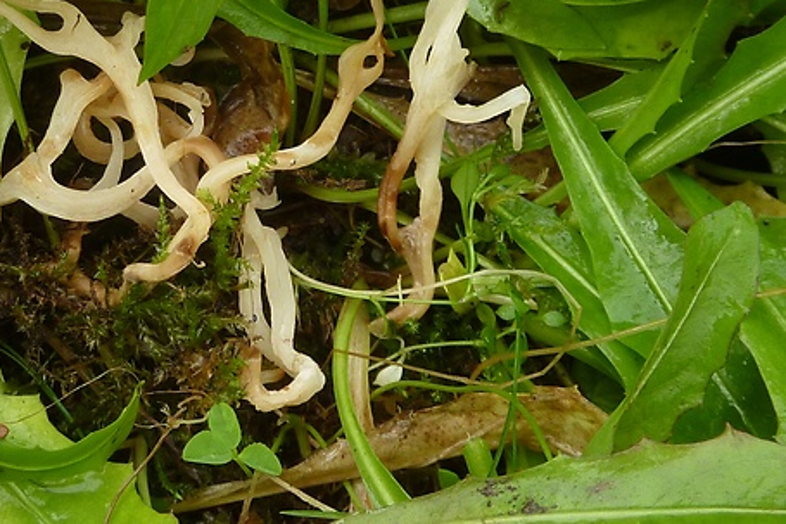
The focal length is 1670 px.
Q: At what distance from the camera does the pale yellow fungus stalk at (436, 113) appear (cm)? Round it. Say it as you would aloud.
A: Twenty-eight centimetres.
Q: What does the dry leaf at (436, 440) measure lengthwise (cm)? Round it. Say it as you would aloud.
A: Seven centimetres.
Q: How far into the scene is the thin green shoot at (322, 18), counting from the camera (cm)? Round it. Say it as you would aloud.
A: Twenty-nine centimetres.
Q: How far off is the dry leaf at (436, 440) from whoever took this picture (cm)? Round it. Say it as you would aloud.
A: Twenty-nine centimetres.
